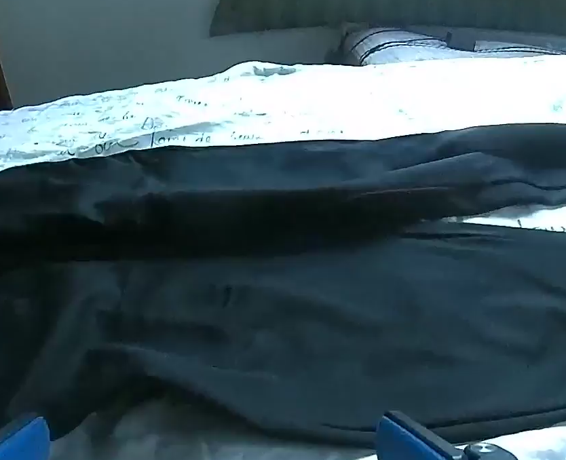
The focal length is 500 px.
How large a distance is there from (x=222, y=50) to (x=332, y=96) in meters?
0.97

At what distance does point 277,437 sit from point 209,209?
0.20m

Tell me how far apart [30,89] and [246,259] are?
1.56 metres

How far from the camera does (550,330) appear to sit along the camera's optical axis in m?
0.29

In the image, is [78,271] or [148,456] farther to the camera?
[78,271]

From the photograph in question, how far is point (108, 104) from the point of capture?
0.74 metres

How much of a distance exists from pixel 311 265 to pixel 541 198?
22.9cm

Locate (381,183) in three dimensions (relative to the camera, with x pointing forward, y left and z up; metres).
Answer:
(0.410, -0.080, 0.039)

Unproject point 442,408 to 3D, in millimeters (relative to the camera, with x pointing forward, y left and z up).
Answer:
(250, -88, -92)

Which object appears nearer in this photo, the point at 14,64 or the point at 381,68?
the point at 381,68

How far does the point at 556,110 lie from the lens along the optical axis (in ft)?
1.94

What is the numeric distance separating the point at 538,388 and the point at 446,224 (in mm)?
172

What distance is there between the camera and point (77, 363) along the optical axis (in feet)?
0.87

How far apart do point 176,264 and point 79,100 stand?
0.57 metres

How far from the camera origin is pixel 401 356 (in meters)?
0.29

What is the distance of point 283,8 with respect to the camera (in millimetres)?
1440

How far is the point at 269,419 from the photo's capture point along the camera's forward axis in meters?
0.23

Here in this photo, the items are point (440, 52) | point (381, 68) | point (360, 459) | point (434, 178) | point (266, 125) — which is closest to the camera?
point (360, 459)

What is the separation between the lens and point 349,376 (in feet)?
0.91

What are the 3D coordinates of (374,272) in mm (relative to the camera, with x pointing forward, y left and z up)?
(355, -65, -29)

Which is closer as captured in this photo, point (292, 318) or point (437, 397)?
point (437, 397)

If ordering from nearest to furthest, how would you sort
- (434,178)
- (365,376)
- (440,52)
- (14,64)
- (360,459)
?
(360,459) < (365,376) < (434,178) < (440,52) < (14,64)

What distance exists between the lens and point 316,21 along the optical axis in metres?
1.46
